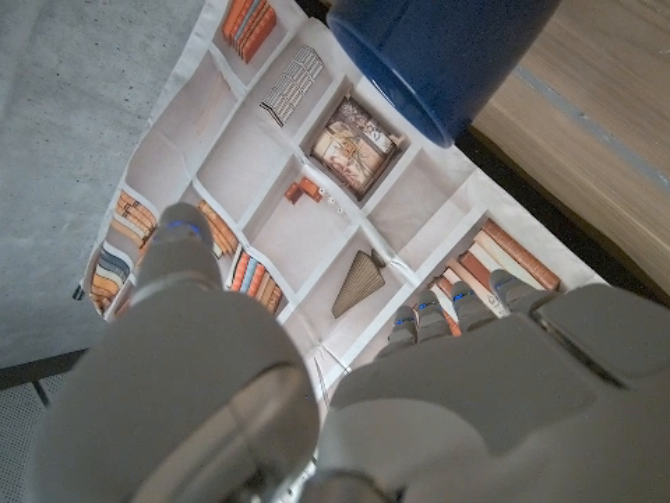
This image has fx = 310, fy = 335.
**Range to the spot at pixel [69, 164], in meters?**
Approx. 0.963 meters.

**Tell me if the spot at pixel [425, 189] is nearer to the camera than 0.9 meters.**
Yes.

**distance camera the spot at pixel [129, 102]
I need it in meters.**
Approx. 0.948 meters.

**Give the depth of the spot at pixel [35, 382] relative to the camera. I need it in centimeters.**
Approx. 130.7 centimeters.

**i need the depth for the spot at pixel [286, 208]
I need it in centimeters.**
Approx. 61.7 centimeters.

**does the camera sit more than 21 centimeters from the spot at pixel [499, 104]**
Yes.

